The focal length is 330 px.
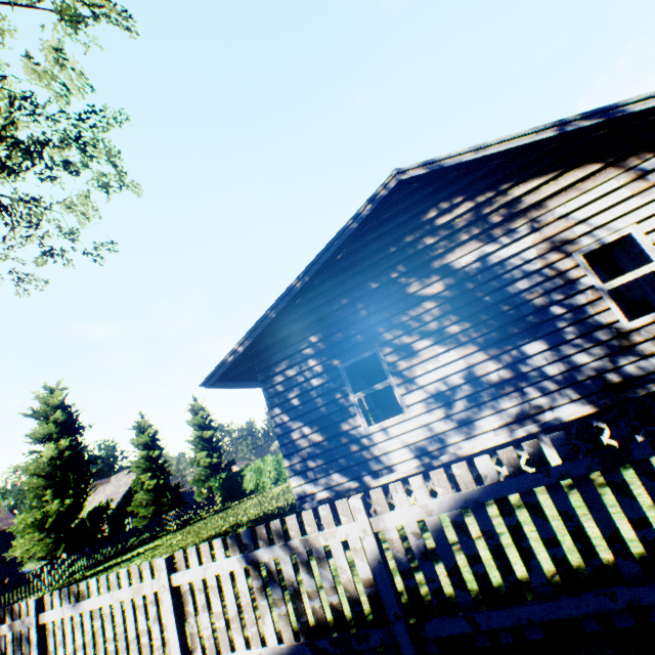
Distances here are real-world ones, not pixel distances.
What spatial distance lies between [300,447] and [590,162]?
819 cm

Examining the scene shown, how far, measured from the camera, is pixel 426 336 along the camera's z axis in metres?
6.81

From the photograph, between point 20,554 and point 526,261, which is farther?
point 20,554

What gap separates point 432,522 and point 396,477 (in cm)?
402

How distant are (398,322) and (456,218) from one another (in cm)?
253

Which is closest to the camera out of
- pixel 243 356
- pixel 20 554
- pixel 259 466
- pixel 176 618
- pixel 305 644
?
pixel 305 644

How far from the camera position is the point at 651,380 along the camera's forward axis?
5309 mm

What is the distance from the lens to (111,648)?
12.6 ft

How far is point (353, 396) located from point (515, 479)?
478 cm

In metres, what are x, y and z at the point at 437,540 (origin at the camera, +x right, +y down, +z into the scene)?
(0.90, 1.75, 2.69)

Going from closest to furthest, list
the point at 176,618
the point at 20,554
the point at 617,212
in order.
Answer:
the point at 176,618, the point at 617,212, the point at 20,554

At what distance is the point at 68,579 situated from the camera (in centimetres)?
2056

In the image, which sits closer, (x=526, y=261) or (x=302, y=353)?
(x=526, y=261)

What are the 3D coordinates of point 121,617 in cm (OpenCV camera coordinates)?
(-243, 341, 385)

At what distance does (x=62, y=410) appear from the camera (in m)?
25.8

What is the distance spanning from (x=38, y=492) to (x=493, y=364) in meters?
31.6

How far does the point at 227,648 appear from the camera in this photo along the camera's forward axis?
128 inches

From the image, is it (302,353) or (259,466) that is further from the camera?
(259,466)

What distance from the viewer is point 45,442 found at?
24297mm

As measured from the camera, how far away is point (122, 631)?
381cm

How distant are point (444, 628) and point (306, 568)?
4.04 ft

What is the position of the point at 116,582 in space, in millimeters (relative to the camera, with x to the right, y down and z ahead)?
(-2561, 3094, 3969)

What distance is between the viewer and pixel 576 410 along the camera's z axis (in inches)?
218
